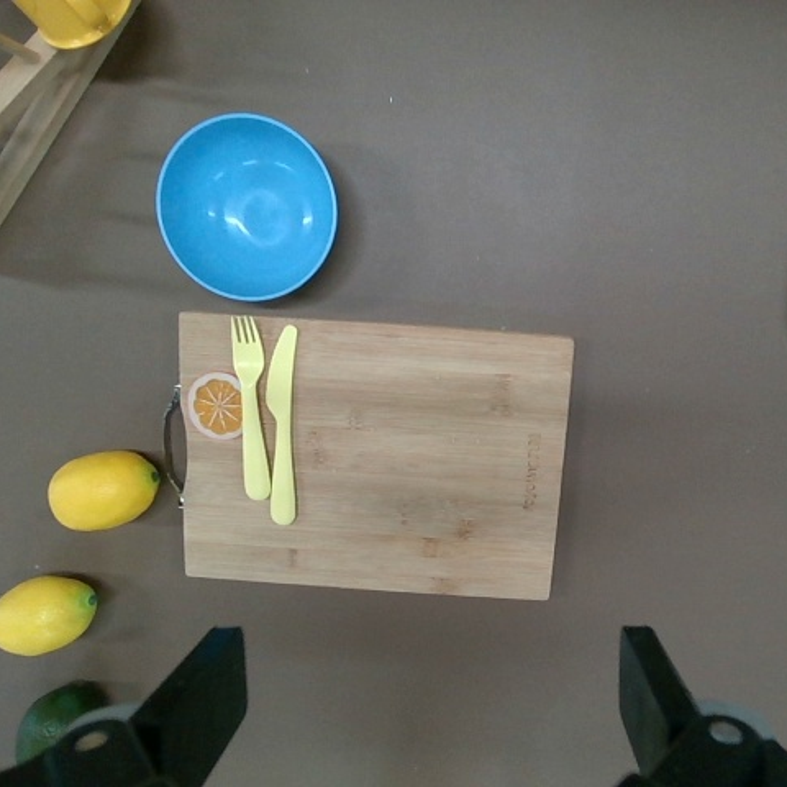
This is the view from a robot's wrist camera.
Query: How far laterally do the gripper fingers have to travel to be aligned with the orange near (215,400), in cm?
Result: left: 20.8 cm
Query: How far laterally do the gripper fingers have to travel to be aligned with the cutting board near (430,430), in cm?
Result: left: 2.8 cm
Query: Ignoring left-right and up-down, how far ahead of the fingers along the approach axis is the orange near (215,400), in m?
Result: about 0.373 m
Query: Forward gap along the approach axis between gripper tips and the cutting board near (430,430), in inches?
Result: about 14.9 in
